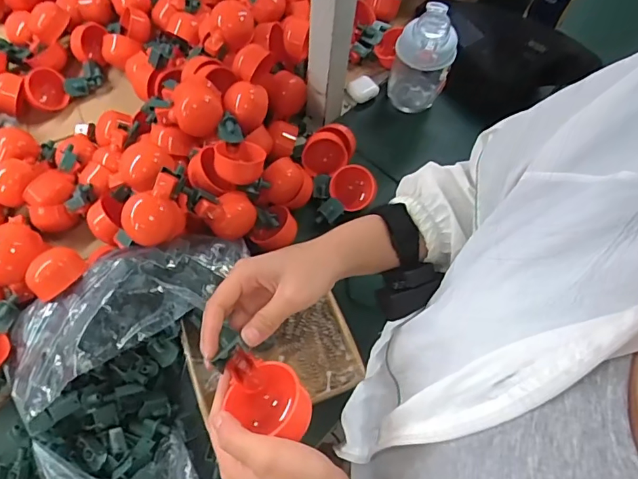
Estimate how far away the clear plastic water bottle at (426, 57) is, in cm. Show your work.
Edges: (444, 4), (400, 111)
Real size ≈ 17.5 cm
Size in pixels = √((444 - 400)² + (111 - 4)²) = 116 px
Focal length ≈ 480 px
Distance = focal length · real size / size in pixels = 480 · 17.5 / 116 = 72.4 cm
